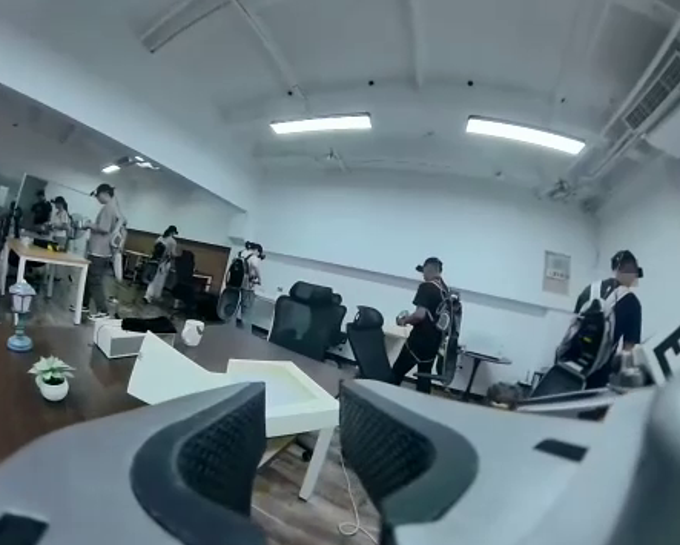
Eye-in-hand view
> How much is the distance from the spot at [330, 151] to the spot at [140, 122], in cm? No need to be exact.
~247 cm.
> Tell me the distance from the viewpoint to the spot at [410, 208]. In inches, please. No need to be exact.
~130 in.
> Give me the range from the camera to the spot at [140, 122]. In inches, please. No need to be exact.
~69 in.
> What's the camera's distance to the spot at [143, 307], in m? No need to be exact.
~2.79 m.
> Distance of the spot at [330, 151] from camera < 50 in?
No.
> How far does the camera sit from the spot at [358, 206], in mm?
~3484 mm.
